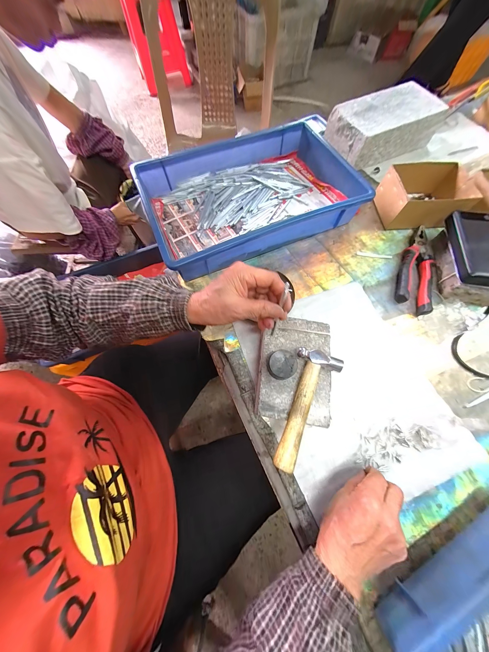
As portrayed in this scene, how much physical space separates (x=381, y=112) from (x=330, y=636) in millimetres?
859

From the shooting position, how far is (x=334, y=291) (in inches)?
15.80

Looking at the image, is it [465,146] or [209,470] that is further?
[465,146]

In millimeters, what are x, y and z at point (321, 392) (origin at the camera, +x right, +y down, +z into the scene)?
(105, 90, 280)

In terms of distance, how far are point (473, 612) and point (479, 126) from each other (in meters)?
0.989

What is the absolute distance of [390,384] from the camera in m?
0.350

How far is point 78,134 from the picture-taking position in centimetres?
67.7

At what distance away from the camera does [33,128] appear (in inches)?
16.99

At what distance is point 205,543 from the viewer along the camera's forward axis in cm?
31.9

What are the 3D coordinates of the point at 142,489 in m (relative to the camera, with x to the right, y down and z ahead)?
(-0.131, 0.210, 0.265)

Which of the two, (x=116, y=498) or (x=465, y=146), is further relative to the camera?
(x=465, y=146)

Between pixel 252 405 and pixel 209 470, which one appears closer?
pixel 252 405

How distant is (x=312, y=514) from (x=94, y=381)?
397 millimetres

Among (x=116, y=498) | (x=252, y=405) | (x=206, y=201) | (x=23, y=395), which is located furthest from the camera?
(x=206, y=201)

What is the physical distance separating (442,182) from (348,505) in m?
0.657

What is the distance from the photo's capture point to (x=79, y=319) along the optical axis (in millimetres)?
256

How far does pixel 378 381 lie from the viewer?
13.91 inches

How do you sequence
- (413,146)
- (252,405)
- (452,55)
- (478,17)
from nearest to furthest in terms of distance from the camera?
(252,405), (413,146), (478,17), (452,55)

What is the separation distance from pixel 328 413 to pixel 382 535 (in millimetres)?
121

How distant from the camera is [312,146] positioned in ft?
1.628

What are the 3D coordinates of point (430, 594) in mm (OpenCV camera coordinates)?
(203, 293, 224)

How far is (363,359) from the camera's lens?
0.369 m
